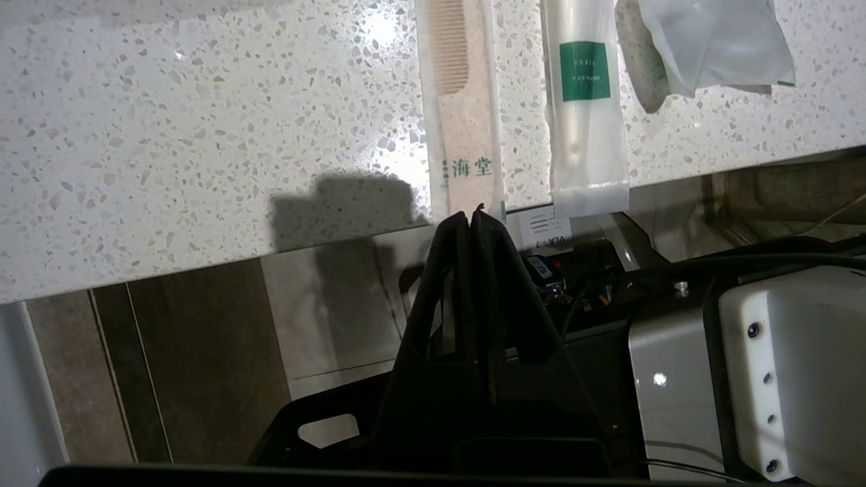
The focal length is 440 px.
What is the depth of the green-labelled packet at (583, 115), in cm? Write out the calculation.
Physical size ≈ 3.8 cm
Endpoints: (551, 117), (622, 113)
Apparent size = √((622 − 551)² + (117 − 113)²) = 71 px
Distance = focal length × physical size ÷ apparent size = 440 × 3.8 ÷ 71 = 23.5 cm
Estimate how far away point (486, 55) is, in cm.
22.1
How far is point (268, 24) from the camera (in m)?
0.211
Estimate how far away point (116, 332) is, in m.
0.496
